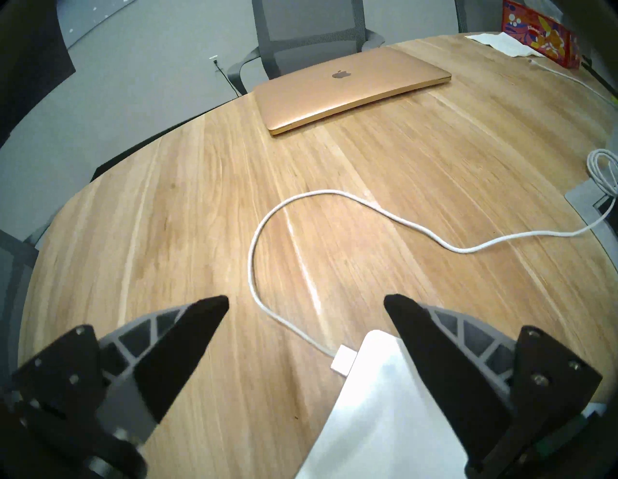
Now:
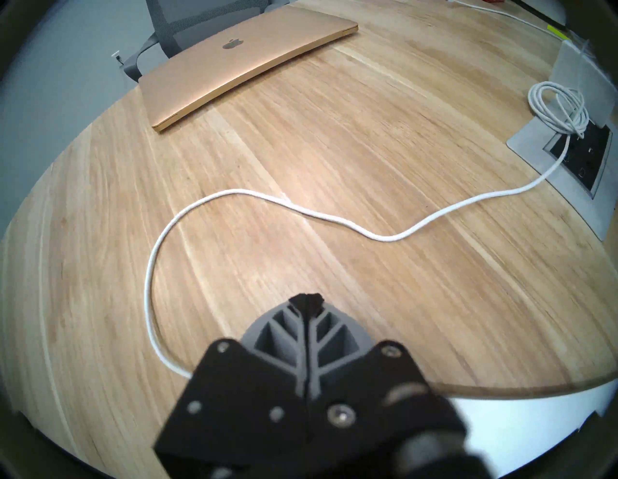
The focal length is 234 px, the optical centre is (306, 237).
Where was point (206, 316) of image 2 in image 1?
[298, 279]
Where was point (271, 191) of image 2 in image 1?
[365, 196]
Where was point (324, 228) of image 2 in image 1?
[406, 232]
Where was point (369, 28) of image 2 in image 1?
[459, 79]
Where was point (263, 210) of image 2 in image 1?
[356, 209]
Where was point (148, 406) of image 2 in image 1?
[228, 341]
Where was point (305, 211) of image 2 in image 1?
[392, 217]
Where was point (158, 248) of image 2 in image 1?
[265, 222]
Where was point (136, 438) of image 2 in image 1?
[205, 369]
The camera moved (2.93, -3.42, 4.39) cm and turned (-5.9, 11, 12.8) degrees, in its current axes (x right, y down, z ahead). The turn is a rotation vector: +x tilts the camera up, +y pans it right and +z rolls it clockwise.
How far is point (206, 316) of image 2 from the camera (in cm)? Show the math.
Match in image 1: (298, 279)
Lens distortion: small
With the camera's turn undone = (298, 279) rotated by (5.9, -11, -12.8) degrees = (260, 261)
Disparity in y = 261 − 316 = -55 px
Pixels from centre = 261 − 237 = 24 px
Depth = (focal length × move down − pixels from centre × move ahead) / disparity = (234 × (-3.42) − 24 × 4.39) / (-55) = (-800.28 − 105.36) / (-55) = -905.64 / (-55) = 16.5 cm
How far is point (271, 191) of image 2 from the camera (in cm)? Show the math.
Match in image 1: (365, 196)
Lens distortion: small
With the camera's turn undone = (365, 196) rotated by (5.9, -11, -12.8) degrees = (307, 165)
Disparity in x = 307 − 271 = 36 px
Pixels from centre = 307 − 306 = 1 px
Depth = (focal length × move right − pixels from centre × move ahead) / disparity = (234 × 2.93 − 1 × 4.39) / 36 = (685.62 − 4.39) / 36 = 681.23 / 36 = 18.9 cm
